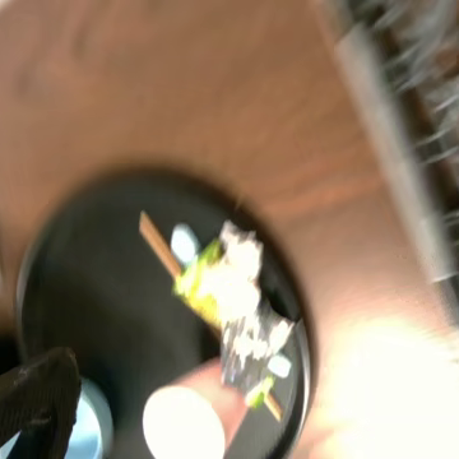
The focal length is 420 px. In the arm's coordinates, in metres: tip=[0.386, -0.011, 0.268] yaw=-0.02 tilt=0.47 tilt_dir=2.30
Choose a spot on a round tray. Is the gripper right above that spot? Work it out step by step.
Round tray: at (98, 306)
Where the gripper would land: (396, 240)
Gap right in the picture ≈ -0.322 m
Gap up in the picture ≈ -0.089 m
Picture right, in the arm's axes = (cos(yaw), sin(yaw)) = (cos(-0.02), sin(-0.02)) = (1.000, -0.020)
Picture up, in the arm's axes = (-sin(yaw), cos(yaw)) = (0.020, 1.000)
Move = gap right × picture right + gap up × picture up = -0.322 × (1.000, -0.020) + (-0.089) × (0.020, 1.000) = (-0.324, -0.083) m
New position = tip + move = (0.386, -0.011) + (-0.324, -0.083) = (0.062, -0.094) m
Length of the move = √((-0.324)² + (-0.083)²) = 0.334 m
Lined up (within 0.02 m)? 0.334 ≥ 0.02, so no
